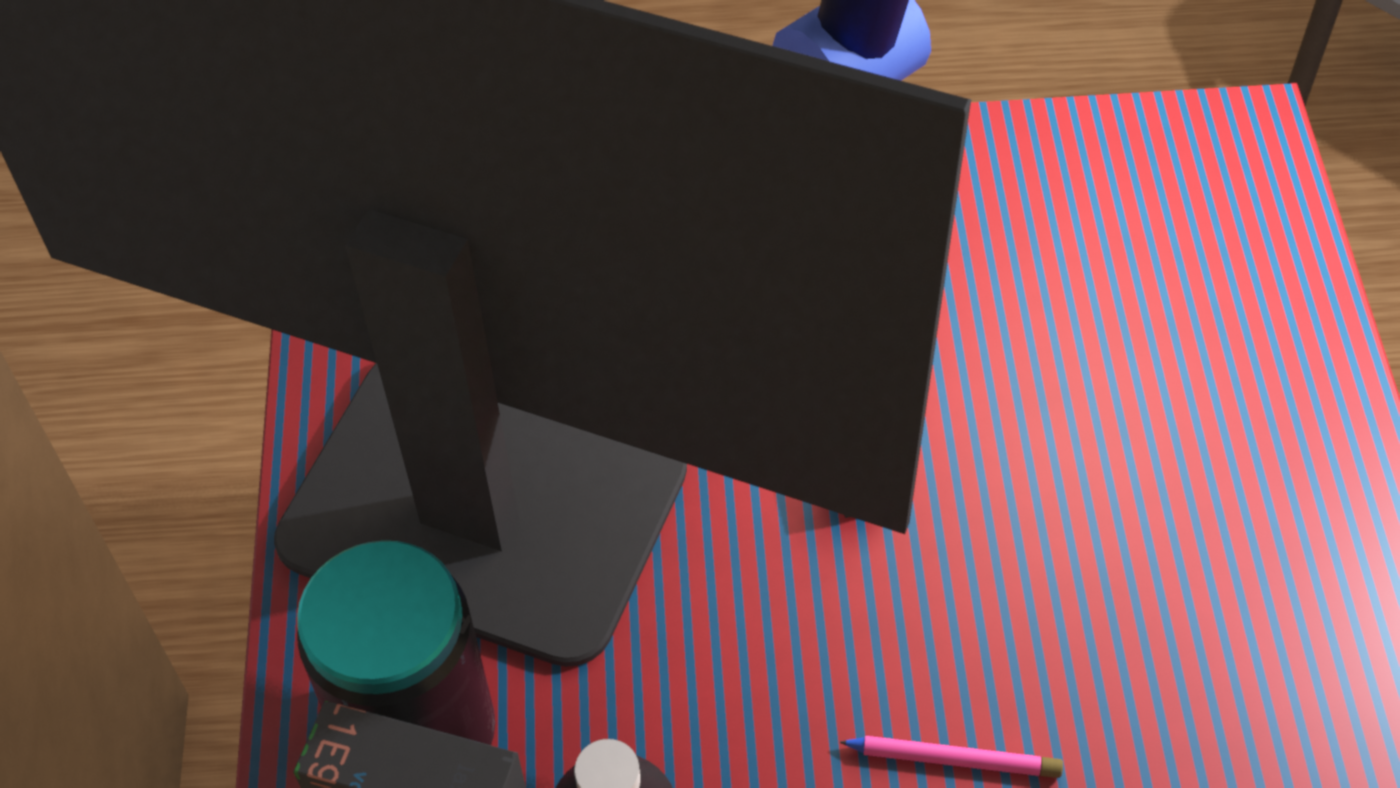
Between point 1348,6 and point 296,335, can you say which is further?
point 1348,6

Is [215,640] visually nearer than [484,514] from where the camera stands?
No

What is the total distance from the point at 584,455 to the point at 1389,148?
167.4cm

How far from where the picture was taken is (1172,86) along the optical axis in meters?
2.57

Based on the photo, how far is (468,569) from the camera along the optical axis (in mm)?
1146

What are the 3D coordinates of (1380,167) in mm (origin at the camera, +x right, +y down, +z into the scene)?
(886, -295, 2485)

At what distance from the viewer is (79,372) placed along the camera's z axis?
2334mm

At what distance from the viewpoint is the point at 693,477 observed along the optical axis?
1.19m

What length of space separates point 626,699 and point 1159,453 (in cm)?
37.0

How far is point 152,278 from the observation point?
43.37 inches

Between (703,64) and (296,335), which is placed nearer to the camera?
(703,64)

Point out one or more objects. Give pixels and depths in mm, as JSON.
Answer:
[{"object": "monitor", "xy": [515, 260], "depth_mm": 945}, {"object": "pen", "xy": [957, 756], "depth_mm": 1073}]

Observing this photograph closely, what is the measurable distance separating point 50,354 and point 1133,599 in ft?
5.30

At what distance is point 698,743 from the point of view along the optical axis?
1091 mm

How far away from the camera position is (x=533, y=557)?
45.28 inches

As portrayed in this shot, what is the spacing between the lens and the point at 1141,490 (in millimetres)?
1181

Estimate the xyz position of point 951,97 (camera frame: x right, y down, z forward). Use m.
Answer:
(0.098, -0.116, 0.748)

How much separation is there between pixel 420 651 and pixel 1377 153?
6.241 feet
